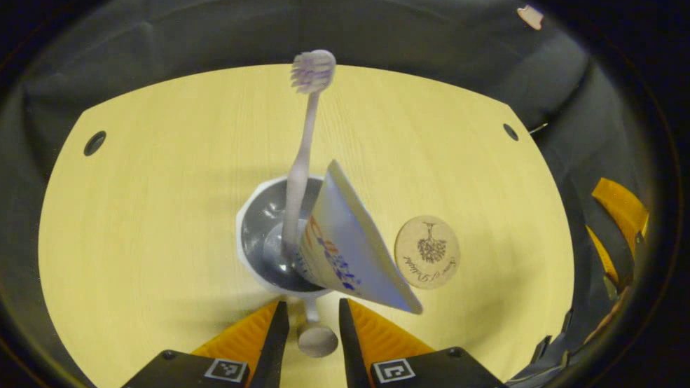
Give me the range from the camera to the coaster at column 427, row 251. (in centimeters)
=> Its depth is about 24.7cm.
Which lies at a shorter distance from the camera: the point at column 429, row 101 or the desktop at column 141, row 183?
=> It's the desktop at column 141, row 183.
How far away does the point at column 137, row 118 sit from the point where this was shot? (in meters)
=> Depth: 0.227m.
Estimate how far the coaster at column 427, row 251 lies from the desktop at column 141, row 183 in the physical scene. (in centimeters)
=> Approximately 36.8cm.
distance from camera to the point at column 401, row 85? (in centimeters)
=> Roughly 40.4cm from the viewpoint.
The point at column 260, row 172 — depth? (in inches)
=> It's 9.5in away.
